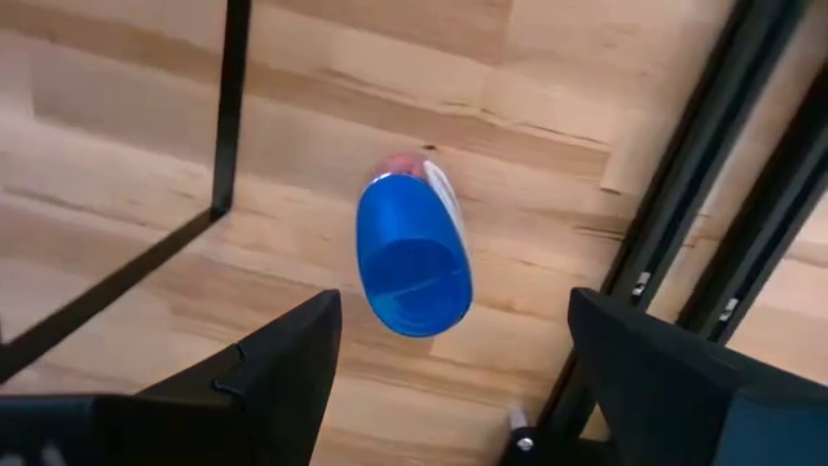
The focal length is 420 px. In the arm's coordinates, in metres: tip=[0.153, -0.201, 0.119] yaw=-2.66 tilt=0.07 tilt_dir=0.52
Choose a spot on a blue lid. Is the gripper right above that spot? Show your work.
Blue lid: at (415, 272)
Where the gripper would land: (459, 241)
Offset right in the image ≈ -0.016 m
Offset up in the image ≈ -0.011 m
Image right, in the arm's axes = (cos(yaw), sin(yaw)) = (cos(-2.66), sin(-2.66)) = (-0.886, -0.463)
Image up, in the arm's axes = (-sin(yaw), cos(yaw)) = (0.463, -0.886)
Move = offset right × image right + offset up × image up = -0.016 × (-0.886, -0.463) + (-0.011) × (0.463, -0.886) = (0.009, 0.017) m
Goal = tip + move = (0.153, -0.201) + (0.009, 0.017) = (0.162, -0.184) m
Distance to move = √(0.009² + 0.017²) = 0.019 m
Lined up (within 0.02 m)? 0.019 < 0.02, so yes
